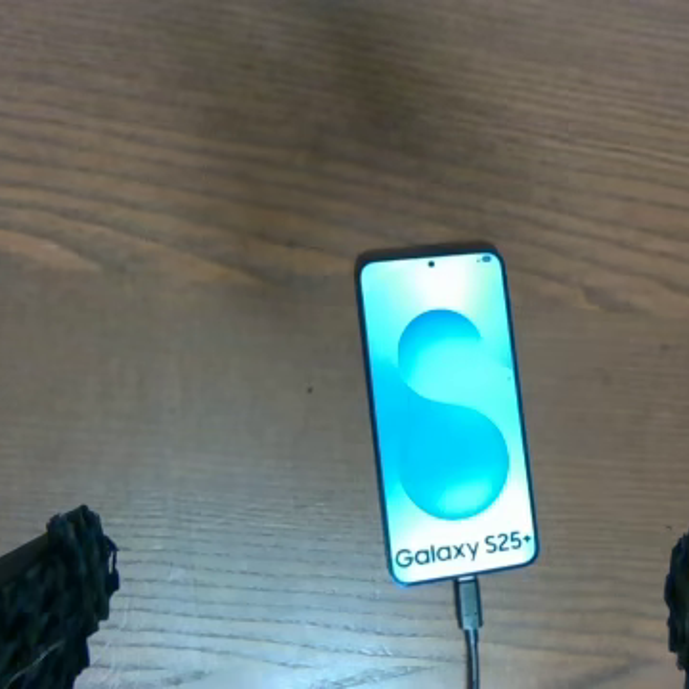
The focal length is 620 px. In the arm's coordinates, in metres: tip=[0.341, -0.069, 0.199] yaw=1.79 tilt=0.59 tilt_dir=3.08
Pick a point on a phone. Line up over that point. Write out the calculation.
Phone: at (446, 414)
Spot straight below the gripper: (305, 462)
Offset right in the picture ≈ 0.067 m
Offset up in the picture ≈ 0.024 m
Picture right, in the arm's axes = (cos(yaw), sin(yaw)) = (cos(1.79), sin(1.79)) = (-0.217, 0.976)
Picture up, in the arm's axes = (-sin(yaw), cos(yaw)) = (-0.976, -0.217)
Move = offset right × picture right + offset up × picture up = 0.067 × (-0.217, 0.976) + 0.024 × (-0.976, -0.217) = (-0.038, 0.060) m
New position = tip + move = (0.341, -0.069) + (-0.038, 0.060) = (0.303, -0.009) m
Length of the move = √((-0.038)² + 0.060²) = 0.071 m
Lined up to begin with (within 0.02 m)? 0.071 ≥ 0.02, so no
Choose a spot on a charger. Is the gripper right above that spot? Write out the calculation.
Charger: at (471, 626)
Spot straight below the gripper: (305, 462)
Offset right in the picture ≈ 0.082 m
Offset up in the picture ≈ -0.079 m
Picture right, in the arm's axes = (cos(yaw), sin(yaw)) = (cos(1.79), sin(1.79)) = (-0.217, 0.976)
Picture up, in the arm's axes = (-sin(yaw), cos(yaw)) = (-0.976, -0.217)
Move = offset right × picture right + offset up × picture up = 0.082 × (-0.217, 0.976) + (-0.079) × (-0.976, -0.217) = (0.059, 0.097) m
New position = tip + move = (0.341, -0.069) + (0.059, 0.097) = (0.400, 0.028) m
Length of the move = √(0.059² + 0.097²) = 0.114 m
Lined up (within 0.02 m)? 0.114 ≥ 0.02, so no
